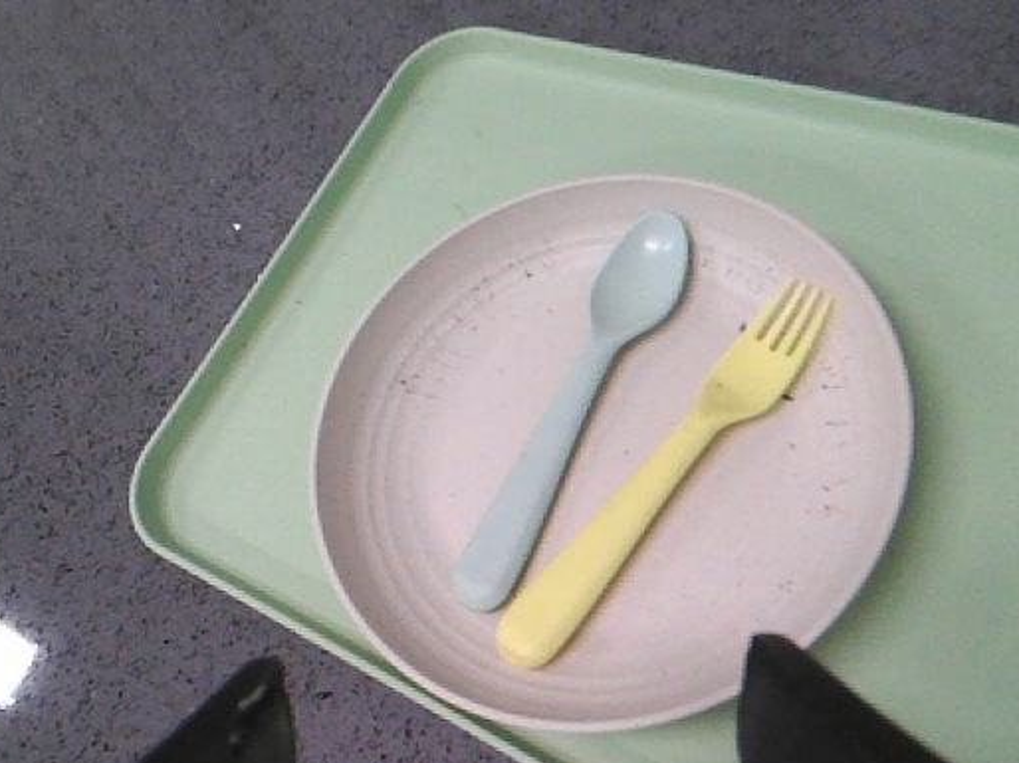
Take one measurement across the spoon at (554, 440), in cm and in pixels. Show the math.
Actual size ≈ 15.8 cm
Edge pixels: (465, 604), (677, 216)
Size in pixels = √((677 − 465)² + (604 − 216)²) = 442 px
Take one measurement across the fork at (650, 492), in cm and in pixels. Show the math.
Actual size ≈ 16.6 cm
Edge pixels: (505, 658), (826, 291)
Size in pixels = √((826 − 505)² + (658 − 291)²) = 488 px
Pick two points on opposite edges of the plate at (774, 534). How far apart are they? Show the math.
Actual size ≈ 19.9 cm
Edge pixels: (359, 626), (861, 278)
Size in pixels = √((861 − 359)² + (626 − 278)²) = 611 px
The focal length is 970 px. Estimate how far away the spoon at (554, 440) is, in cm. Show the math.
Depth = focal length × actual size / size in pixels = 970 × 15.8 / 442 = 34.7 cm
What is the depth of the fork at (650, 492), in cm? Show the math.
Depth = focal length × actual size / size in pixels = 970 × 16.6 / 488 = 33.0 cm
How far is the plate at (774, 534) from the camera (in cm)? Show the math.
Depth = focal length × actual size / size in pixels = 970 × 19.9 / 611 = 31.6 cm
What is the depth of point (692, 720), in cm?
29.9
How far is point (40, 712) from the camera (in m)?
0.367
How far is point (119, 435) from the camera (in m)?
0.410
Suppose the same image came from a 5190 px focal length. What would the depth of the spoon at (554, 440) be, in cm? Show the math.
Depth = focal length × actual size / size in pixels = 5190 × 15.8 / 442 = 185.5 cm
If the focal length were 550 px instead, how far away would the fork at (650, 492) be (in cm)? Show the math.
Depth = focal length × actual size / size in pixels = 550 × 16.6 / 488 = 18.7 cm
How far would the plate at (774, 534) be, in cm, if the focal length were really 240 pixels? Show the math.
Depth = focal length × actual size / size in pixels = 240 × 19.9 / 611 = 7.8 cm
